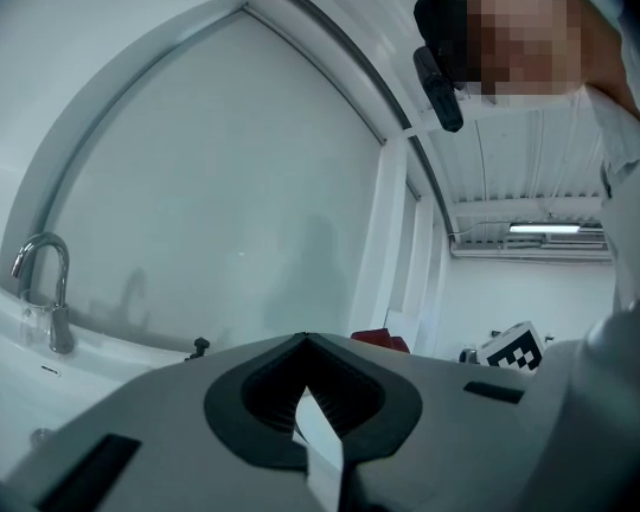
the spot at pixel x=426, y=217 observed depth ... 227.1 centimeters
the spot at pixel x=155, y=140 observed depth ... 40.5 centimeters
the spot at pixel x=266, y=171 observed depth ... 73.3 centimeters
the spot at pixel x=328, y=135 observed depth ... 103.6 centimeters
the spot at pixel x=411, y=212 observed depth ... 223.8 centimeters
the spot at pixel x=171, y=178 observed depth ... 46.5 centimeters
